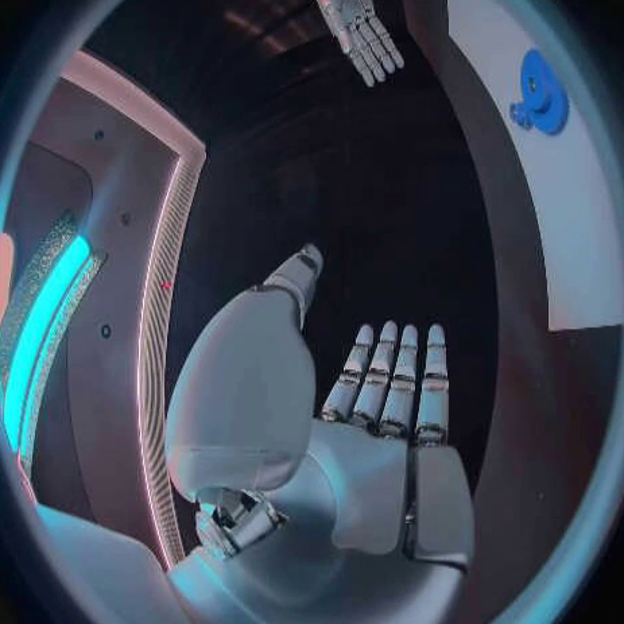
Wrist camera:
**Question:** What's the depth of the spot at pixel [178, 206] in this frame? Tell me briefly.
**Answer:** About 126cm from the camera.

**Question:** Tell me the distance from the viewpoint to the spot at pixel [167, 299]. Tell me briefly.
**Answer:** Its depth is about 129cm.

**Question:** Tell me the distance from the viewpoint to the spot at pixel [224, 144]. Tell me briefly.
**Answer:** 116cm or so.

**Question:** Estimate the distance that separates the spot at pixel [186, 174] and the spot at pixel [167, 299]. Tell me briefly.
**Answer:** About 93cm, straight-line.

